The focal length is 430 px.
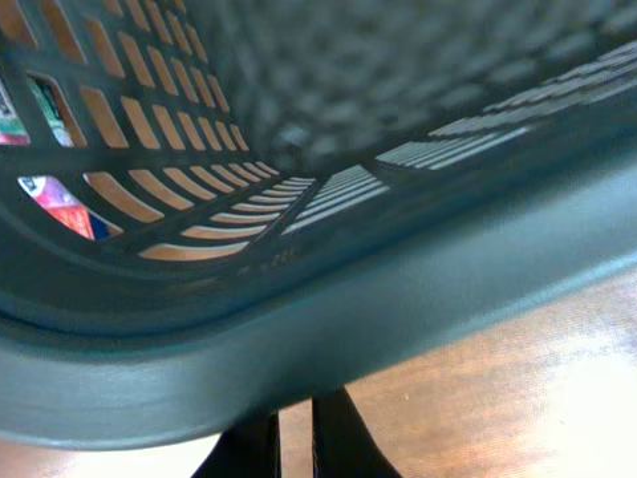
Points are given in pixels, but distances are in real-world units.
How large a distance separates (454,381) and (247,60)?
28.8cm

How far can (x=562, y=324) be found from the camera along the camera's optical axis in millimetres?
328

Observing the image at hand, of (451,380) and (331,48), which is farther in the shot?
(451,380)

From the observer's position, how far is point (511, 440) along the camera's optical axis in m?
0.343

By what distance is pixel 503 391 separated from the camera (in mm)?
339

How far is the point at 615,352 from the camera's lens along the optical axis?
0.327 m

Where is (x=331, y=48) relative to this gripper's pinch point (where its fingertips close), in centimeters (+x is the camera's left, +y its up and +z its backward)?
(-1.0, 16.5, -20.0)

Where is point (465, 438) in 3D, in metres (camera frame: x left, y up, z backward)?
(-0.118, -0.161, -0.347)

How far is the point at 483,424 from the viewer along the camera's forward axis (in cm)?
34.4

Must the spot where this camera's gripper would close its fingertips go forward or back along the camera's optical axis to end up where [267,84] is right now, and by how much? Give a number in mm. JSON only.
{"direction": "forward", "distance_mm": 205}

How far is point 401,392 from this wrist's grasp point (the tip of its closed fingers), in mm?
276

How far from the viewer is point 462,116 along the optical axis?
285 millimetres

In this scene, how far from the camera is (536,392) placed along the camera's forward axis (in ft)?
1.104

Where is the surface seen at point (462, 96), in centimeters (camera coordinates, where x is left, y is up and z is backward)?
(-9.6, 9.5, -28.8)

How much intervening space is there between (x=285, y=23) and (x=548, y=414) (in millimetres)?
354

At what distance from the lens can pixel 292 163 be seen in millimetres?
299

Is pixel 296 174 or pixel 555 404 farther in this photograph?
pixel 555 404

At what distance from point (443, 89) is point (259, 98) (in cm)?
12.6

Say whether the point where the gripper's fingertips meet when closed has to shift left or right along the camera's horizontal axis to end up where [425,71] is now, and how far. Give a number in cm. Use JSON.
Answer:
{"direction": "right", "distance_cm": 7.4}

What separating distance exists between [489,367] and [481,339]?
0.077ft

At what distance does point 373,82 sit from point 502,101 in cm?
8.5

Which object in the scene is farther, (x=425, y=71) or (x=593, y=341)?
(x=593, y=341)

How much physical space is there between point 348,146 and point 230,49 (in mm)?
106

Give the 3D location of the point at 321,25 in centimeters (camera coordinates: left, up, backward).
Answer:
(-0.2, 14.6, -29.4)

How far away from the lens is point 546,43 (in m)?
0.281
